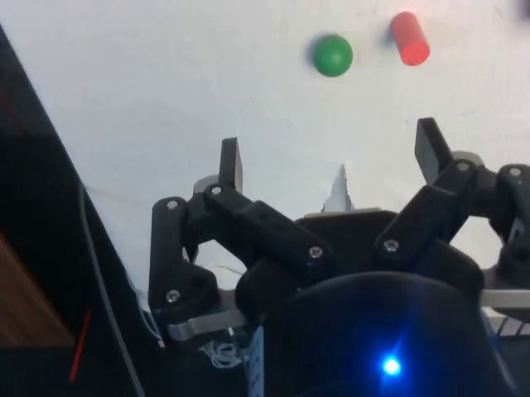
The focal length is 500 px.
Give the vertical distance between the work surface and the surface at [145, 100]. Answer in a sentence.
Its height is 0.000 m.
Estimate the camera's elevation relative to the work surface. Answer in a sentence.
It's 0.515 m up.
